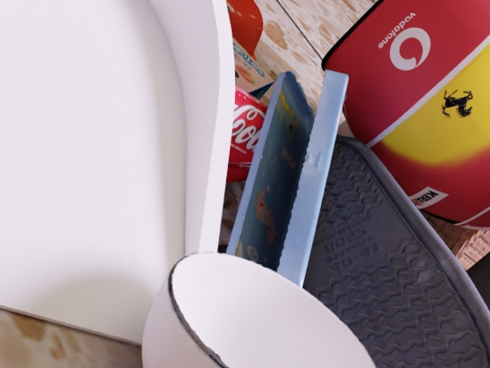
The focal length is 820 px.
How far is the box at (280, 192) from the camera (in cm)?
53.2
